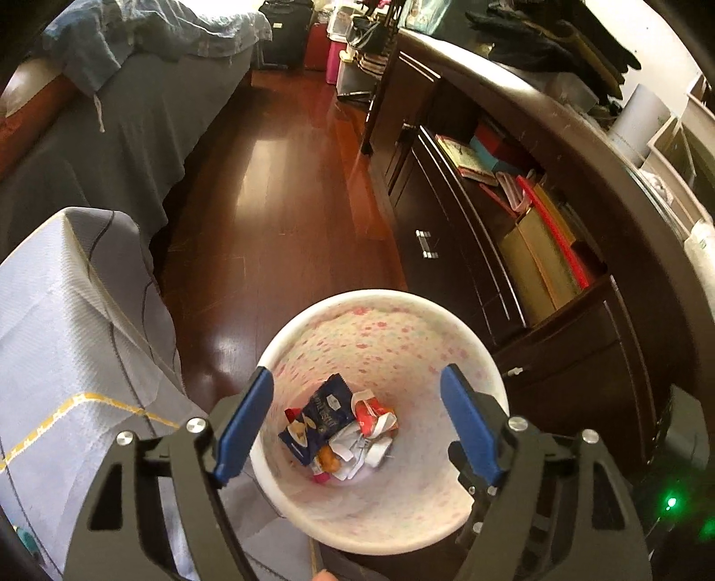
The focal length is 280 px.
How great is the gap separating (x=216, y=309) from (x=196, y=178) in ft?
1.862

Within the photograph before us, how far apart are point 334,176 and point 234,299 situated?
0.642 m

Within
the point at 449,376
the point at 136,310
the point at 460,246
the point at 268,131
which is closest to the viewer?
the point at 449,376

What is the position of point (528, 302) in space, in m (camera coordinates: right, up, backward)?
(0.277, -0.009, -0.386)

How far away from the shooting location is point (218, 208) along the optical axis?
0.788m

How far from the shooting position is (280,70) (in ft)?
5.511

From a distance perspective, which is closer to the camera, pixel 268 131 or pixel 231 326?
pixel 231 326

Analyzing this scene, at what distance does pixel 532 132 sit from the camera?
0.296 m

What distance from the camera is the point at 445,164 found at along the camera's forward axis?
54.7cm

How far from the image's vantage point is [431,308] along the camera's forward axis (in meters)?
0.241

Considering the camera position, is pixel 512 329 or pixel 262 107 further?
pixel 262 107

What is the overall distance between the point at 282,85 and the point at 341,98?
1.583ft

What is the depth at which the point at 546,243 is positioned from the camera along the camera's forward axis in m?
0.436

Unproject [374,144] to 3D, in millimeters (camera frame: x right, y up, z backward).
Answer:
(65, 622, -999)

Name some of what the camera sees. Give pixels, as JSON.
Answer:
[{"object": "flowered bin", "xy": [380, 514]}]

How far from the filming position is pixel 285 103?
4.297ft

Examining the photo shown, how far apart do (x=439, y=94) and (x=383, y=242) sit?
501 millimetres

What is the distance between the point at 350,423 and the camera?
14.25 inches
